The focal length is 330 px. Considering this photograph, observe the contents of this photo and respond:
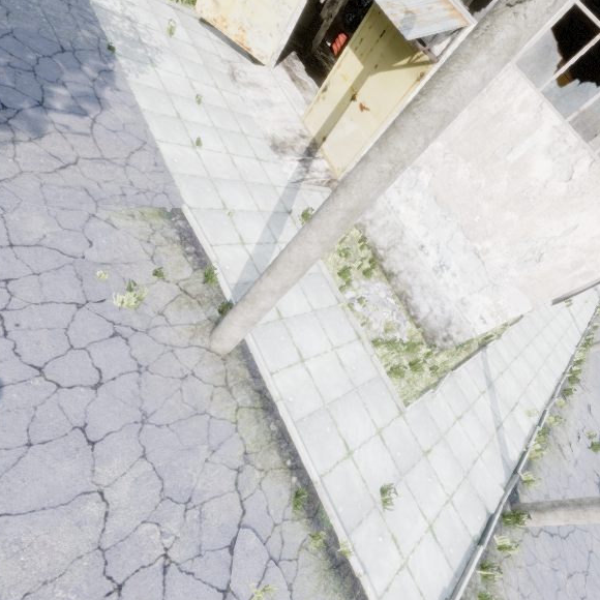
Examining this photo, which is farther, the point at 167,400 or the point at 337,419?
the point at 337,419

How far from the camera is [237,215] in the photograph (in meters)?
8.06

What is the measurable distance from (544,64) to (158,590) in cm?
3240

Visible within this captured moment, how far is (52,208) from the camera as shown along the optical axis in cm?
555

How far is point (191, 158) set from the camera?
8204mm

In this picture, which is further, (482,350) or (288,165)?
(482,350)

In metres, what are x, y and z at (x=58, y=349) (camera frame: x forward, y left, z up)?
(4.53, 3.29, -0.68)

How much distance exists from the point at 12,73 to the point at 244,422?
25.9 ft

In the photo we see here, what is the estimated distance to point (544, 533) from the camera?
327 inches

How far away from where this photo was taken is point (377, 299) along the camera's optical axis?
9454 millimetres

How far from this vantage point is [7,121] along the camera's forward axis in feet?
19.5

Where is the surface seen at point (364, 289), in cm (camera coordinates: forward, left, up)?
(948, -186, 29)

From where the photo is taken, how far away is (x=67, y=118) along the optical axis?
265 inches

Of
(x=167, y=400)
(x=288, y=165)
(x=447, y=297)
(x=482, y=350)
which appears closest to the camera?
(x=167, y=400)

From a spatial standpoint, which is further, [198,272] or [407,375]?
[407,375]

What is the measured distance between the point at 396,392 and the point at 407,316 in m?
3.03

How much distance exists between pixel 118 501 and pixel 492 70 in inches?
227

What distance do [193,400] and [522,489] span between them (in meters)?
9.26

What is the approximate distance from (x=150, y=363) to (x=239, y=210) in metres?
4.50

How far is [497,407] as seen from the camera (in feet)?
33.6

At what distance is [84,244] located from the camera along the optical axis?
553 cm

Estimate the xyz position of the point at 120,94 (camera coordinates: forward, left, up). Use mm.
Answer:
(7970, 4185, 4778)

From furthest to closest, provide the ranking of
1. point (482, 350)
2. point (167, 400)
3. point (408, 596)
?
point (482, 350) > point (408, 596) > point (167, 400)
